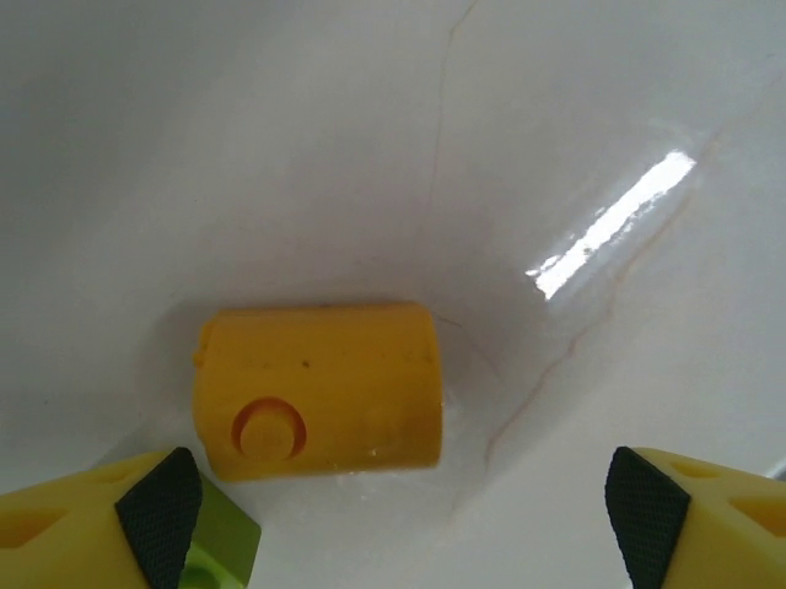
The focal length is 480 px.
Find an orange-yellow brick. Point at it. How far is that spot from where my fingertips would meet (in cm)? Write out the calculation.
Where the fingertips would meet: at (401, 473), depth ≈ 9.4 cm
Orange-yellow brick: at (317, 390), depth ≈ 8.7 cm
Ahead = object depth - fingertip depth = 8.7 - 9.4 = -0.7 cm
Right of the fingertips ≈ -1.5 cm
Down from the fingertips ≈ -1.7 cm
Distance = sqrt(ahead^2 + right^2 + down^2) = sqrt((-0.7)^2 + (-1.5)^2 + (-1.7)^2) = 2.4 cm
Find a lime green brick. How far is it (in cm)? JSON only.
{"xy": [219, 546], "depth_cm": 10.9}
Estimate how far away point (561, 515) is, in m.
0.133
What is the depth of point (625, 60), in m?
0.106
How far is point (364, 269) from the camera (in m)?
0.112
